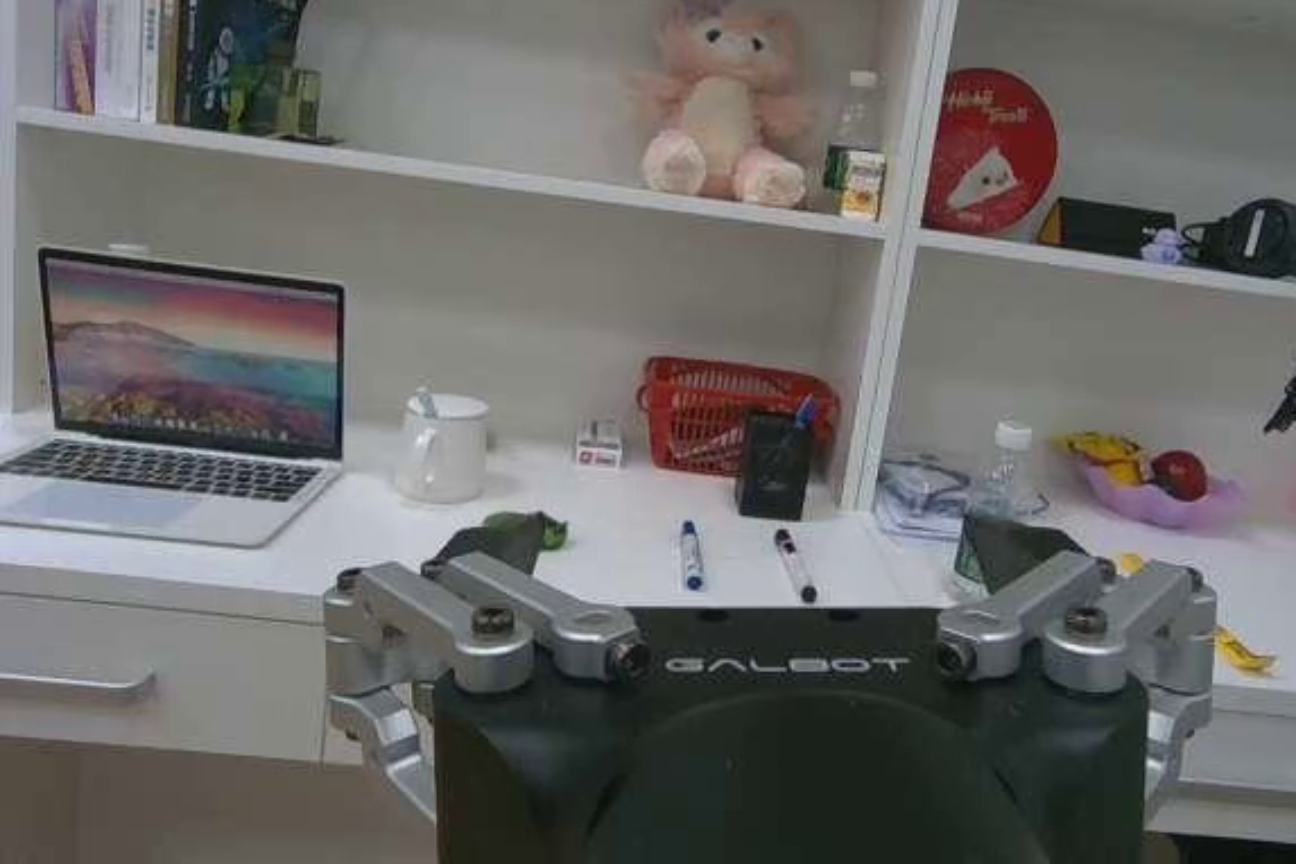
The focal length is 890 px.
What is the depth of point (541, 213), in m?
1.228
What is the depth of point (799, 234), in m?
1.251
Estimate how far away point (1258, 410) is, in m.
1.339
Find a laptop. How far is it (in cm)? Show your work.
Position in the image: (193, 376)
Edges: (51, 388), (343, 416)
Size in the image = √((343 - 51)² + (416 - 388)²) = 293 px
Actual size ≈ 30.1 cm
Distance = focal length × actual size / size in the image = 890 × 30.1 / 293 = 91.4 cm
